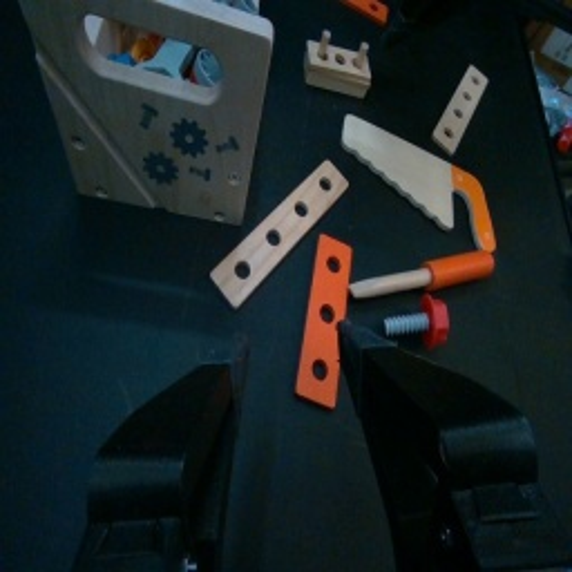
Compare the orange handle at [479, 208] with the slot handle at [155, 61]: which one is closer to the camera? slot handle
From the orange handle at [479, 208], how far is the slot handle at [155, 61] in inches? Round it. 11
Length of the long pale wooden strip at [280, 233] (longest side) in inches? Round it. 5
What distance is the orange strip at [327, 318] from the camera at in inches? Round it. 10
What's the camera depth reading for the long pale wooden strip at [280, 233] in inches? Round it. 10
